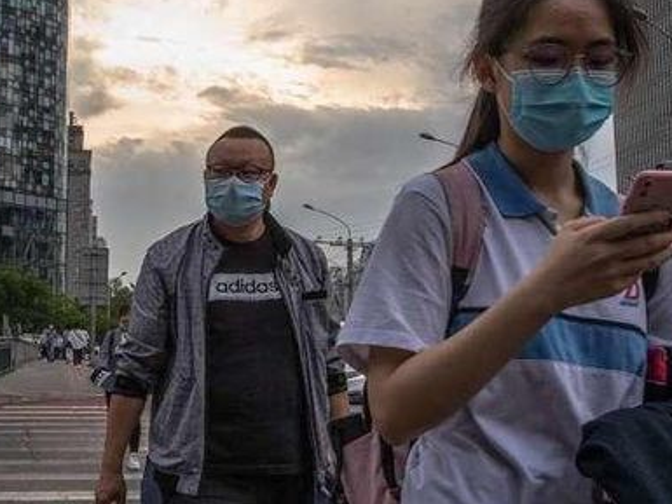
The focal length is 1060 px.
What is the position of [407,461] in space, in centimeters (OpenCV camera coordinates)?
(12, 37, 194)

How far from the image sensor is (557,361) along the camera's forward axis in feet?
5.94

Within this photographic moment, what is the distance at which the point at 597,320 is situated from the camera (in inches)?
74.3

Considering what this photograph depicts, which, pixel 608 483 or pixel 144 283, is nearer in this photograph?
pixel 608 483

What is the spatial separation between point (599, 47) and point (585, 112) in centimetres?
13

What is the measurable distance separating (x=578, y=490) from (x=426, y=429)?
10.7 inches

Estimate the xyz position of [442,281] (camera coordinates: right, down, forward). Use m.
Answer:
(0.18, 0.05, 1.85)

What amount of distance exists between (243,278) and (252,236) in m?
0.27

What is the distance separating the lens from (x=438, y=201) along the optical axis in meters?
1.90

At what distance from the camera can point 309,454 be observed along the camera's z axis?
13.5ft

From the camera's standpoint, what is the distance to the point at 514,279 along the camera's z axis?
6.21 ft

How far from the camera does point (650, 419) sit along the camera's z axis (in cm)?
168

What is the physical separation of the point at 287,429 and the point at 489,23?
2311 mm

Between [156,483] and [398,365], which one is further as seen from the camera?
[156,483]

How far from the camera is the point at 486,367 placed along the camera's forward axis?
5.39ft

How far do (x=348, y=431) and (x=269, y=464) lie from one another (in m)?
1.05

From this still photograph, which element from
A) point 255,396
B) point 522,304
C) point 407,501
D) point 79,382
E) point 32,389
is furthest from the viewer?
point 79,382

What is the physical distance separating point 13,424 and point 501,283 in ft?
57.2

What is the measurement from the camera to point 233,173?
4453 millimetres

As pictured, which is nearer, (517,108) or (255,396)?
(517,108)

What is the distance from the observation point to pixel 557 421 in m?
1.81

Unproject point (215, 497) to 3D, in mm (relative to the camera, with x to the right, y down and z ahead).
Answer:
(-437, 890, 3826)

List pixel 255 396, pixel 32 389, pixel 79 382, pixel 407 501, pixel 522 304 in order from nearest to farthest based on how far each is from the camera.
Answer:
pixel 522 304 → pixel 407 501 → pixel 255 396 → pixel 32 389 → pixel 79 382
